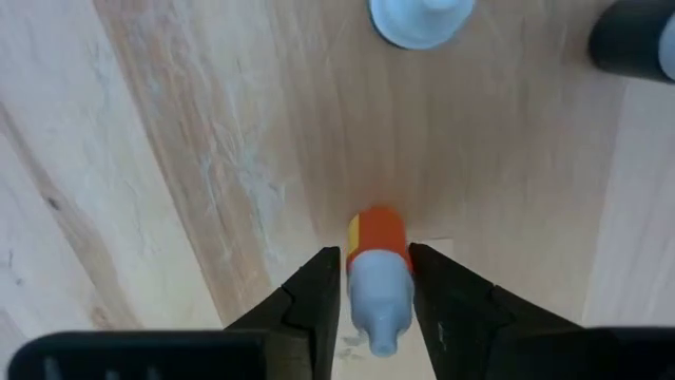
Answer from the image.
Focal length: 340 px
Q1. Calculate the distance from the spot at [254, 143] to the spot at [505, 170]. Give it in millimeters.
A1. ~75 mm

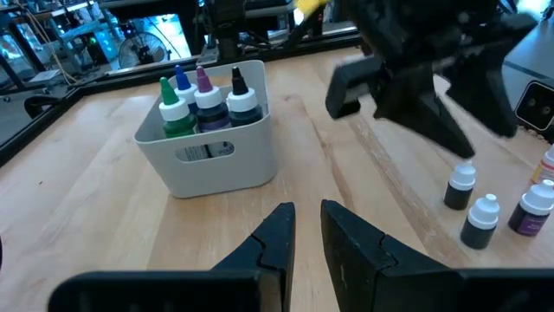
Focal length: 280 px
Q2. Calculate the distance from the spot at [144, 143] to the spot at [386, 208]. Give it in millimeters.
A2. ~230 mm

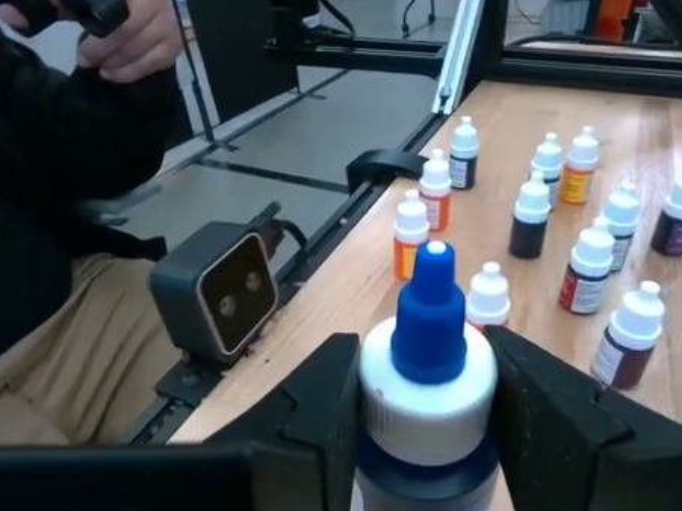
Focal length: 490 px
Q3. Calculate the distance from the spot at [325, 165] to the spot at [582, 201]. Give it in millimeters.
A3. ~2043 mm

